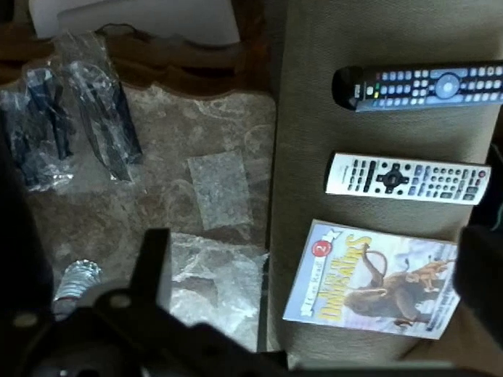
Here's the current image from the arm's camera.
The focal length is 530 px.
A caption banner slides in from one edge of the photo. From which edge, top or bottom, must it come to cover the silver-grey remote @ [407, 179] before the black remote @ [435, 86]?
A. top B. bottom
B.
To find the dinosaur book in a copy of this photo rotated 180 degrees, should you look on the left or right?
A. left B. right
A.
